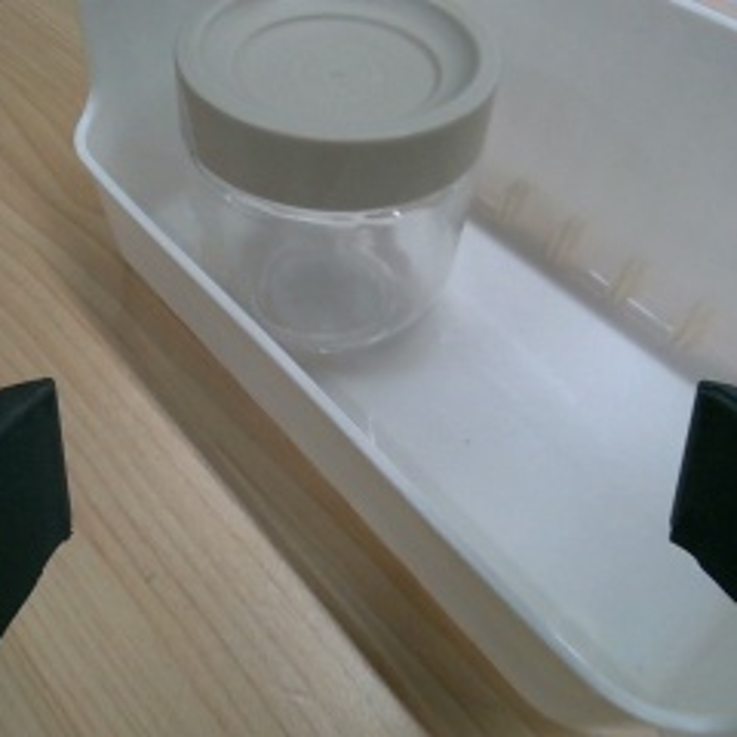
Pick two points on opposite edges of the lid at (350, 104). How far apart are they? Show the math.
True span: about 6.9 cm
Opposite edges: (182, 104), (489, 104)
Span in pixels = 489 - 182 = 307 px
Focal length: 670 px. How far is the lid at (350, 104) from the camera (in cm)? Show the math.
Distance from the camera = focal length * true span / span in pixels = 670 * 6.9 / 307 = 15.1 cm
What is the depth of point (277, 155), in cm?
14.3
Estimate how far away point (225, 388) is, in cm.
21.0
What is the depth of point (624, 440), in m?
0.201
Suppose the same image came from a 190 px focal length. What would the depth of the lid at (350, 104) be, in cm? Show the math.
Distance from the camera = focal length * true span / span in pixels = 190 * 6.9 / 307 = 4.3 cm
